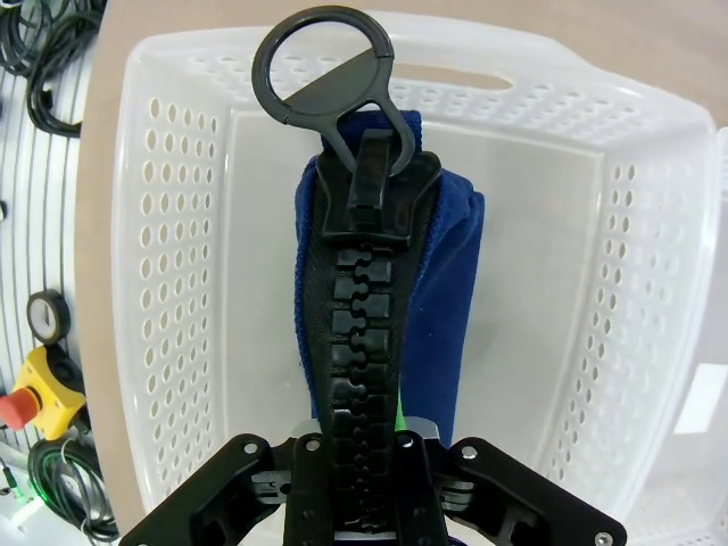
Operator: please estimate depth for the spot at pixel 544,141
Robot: 17.9 centimeters
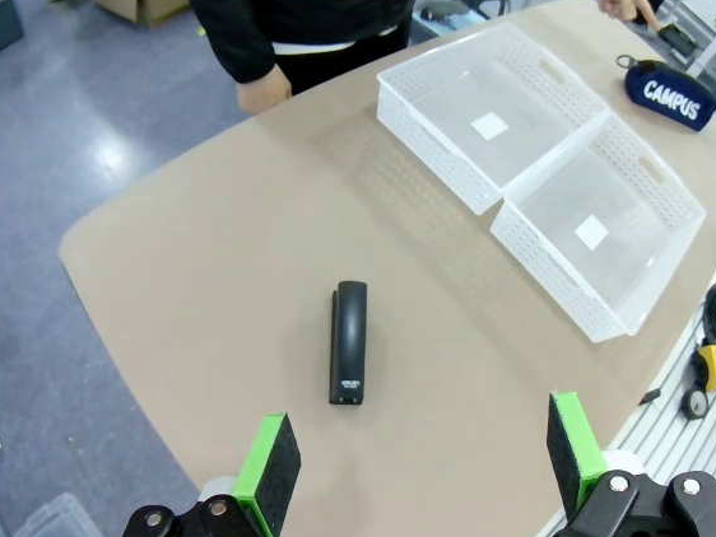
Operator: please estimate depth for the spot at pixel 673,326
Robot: 53.7 centimeters
